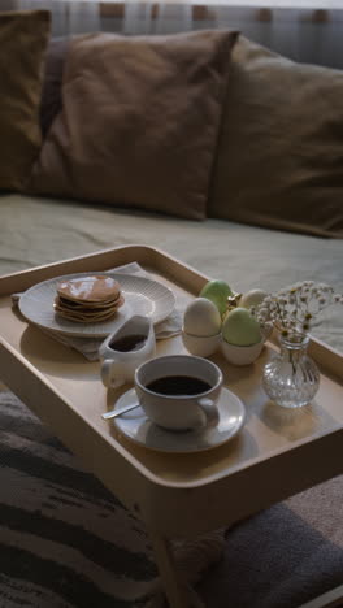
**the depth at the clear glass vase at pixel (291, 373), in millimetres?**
Estimated at 1549 mm.

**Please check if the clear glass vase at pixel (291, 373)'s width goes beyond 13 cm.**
no

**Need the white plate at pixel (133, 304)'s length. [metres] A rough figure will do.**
around 0.23 m

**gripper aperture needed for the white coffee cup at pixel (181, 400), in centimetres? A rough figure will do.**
My estimate is 10 cm.

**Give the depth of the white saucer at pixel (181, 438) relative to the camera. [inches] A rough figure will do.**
Its depth is about 58 in.

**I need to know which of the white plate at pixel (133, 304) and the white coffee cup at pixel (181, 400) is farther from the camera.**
The white plate is further.

